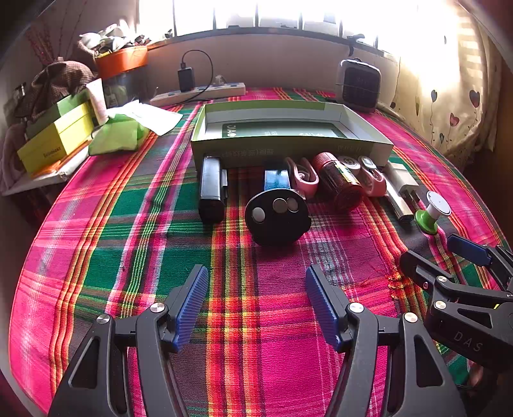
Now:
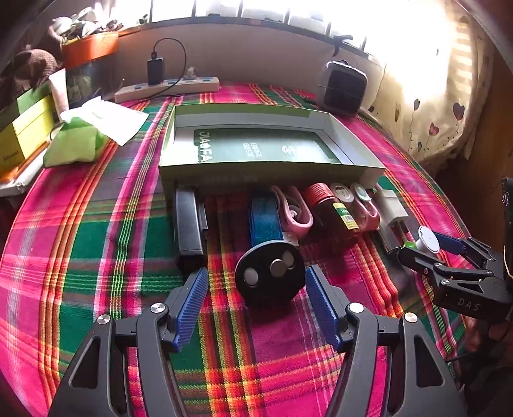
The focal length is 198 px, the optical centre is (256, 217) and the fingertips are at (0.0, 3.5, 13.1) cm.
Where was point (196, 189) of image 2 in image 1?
[221, 160]
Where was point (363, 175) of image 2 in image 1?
[371, 151]
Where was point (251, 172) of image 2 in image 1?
[267, 147]
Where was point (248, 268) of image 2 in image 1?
[256, 208]
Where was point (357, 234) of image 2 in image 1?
[363, 195]
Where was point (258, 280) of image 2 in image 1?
[264, 218]
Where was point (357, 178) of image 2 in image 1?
[367, 154]
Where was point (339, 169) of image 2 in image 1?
[346, 144]
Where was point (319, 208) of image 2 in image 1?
[324, 171]
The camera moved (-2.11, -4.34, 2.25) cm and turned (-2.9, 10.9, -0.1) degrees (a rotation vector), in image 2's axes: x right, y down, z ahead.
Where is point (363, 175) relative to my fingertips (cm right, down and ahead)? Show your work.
In image 1: (371, 151)
Lens distortion: too large to triangulate
Depth by eye ≈ 19.5 cm
Right of the camera ≈ 12.0 cm
Down from the camera ≈ -4.7 cm
Offset = (right, down, depth) − fingertips = (12.0, -4.7, 19.5) − (0.0, 3.5, 13.1) = (12.0, -8.2, 6.4) cm
Between the fingers? no
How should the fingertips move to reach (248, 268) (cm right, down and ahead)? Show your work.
In image 1: (256, 208)
Lens distortion: small
Without the rotation = (256, 208) rotated by (2.9, -10.9, 0.1) degrees = (218, 198)
Disparity in y = 198 − 268 = -70 px
Pixels from centre = 198 − 217 = -19 px
Depth = (focal length × move down − pixels from centre × move ahead) ÷ disparity = (198 × (-4.34) − (-19) × 2.25) ÷ (-70) = (-859.32 − (-42.75)) ÷ (-70) = -816.57 ÷ (-70) = 11.7 cm
Right of the camera = (x − centre x) × depth ÷ focal length = (248 − 256) × 11.7 ÷ 198 = -0.5 cm
Down from the camera = (y − centre y) × depth ÷ focal length = (268 − 217) × 11.7 ÷ 198 = 3.0 cm
Offset = (right, down, depth) − fingertips = (-0.5, 3.0, 11.7) − (0.0, 3.5, 13.1) = (-0.5, -0.5, -1.4) cm
Between the fingers? yes
